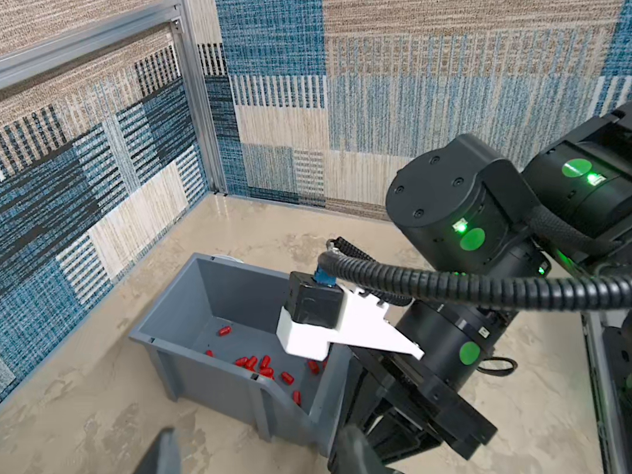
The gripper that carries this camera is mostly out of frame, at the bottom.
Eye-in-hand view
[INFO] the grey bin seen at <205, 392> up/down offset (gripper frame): 303 mm down
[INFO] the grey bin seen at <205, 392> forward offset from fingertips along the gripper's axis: 283 mm
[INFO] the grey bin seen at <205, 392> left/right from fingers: 70 mm left
